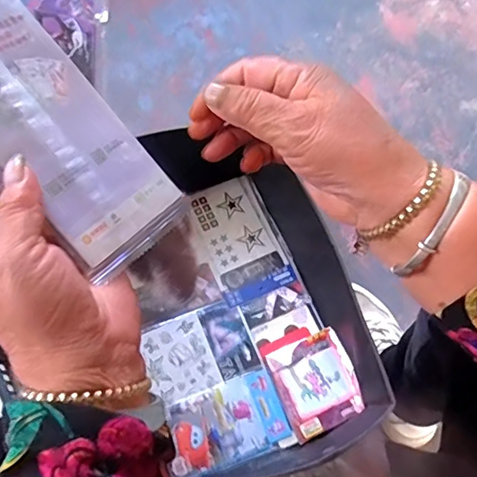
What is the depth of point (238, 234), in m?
0.79
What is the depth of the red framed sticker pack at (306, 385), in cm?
70.8
